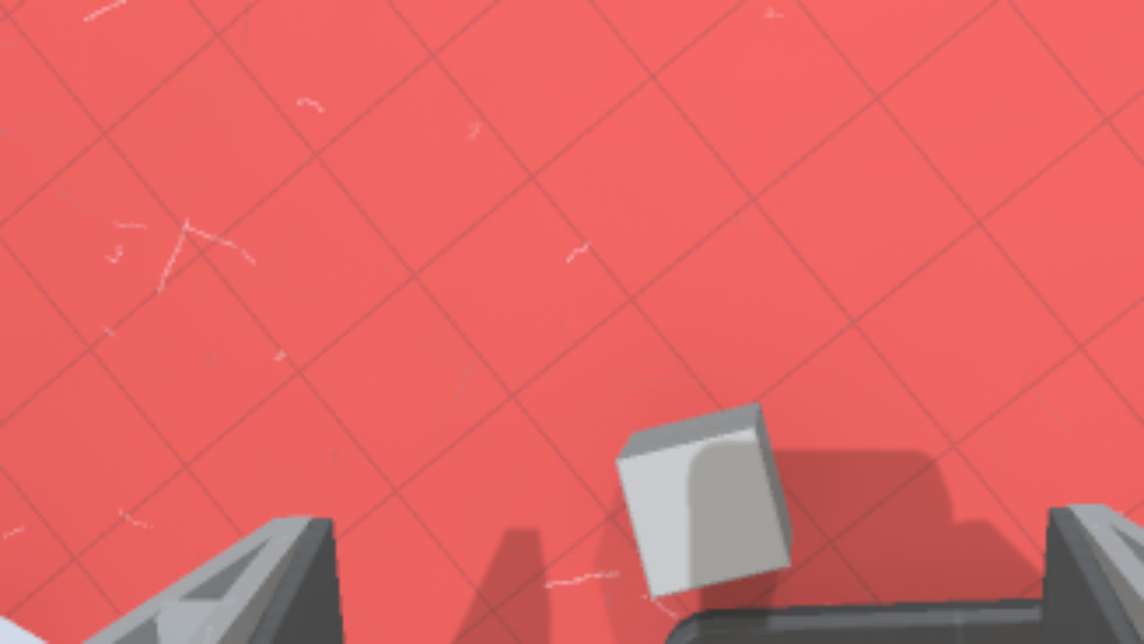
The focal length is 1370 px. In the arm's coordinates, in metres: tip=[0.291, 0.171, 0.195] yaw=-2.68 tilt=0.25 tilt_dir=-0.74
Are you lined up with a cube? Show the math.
Cube: at (704, 502)
Where the gripper would land: (744, 387)
Offset right in the image: about -0.005 m
Offset up in the image: about -0.015 m
Image right, in the arm's axes = (cos(yaw), sin(yaw)) = (cos(-2.68), sin(-2.68)) = (-0.895, -0.445)
Image up, in the arm's axes = (-sin(yaw), cos(yaw)) = (0.445, -0.895)
Move = offset right * image right + offset up * image up = -0.005 * (-0.895, -0.445) + (-0.015) * (0.445, -0.895) = (-0.002, 0.016) m
New position = tip + move = (0.291, 0.171) + (-0.002, 0.016) = (0.289, 0.187) m
Distance to move = sqrt((-0.002)^2 + 0.016^2) = 0.016 m
Lined up (within 0.02 m)? 0.016 < 0.02, so yes
